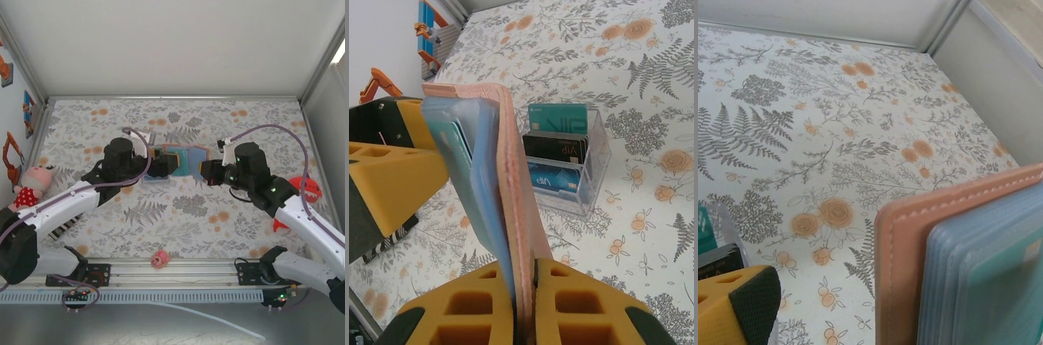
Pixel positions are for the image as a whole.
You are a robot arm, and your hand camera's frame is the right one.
> Looking at this frame, how far are the fingertips from the teal card located at [1005, 288]?
2.9 cm
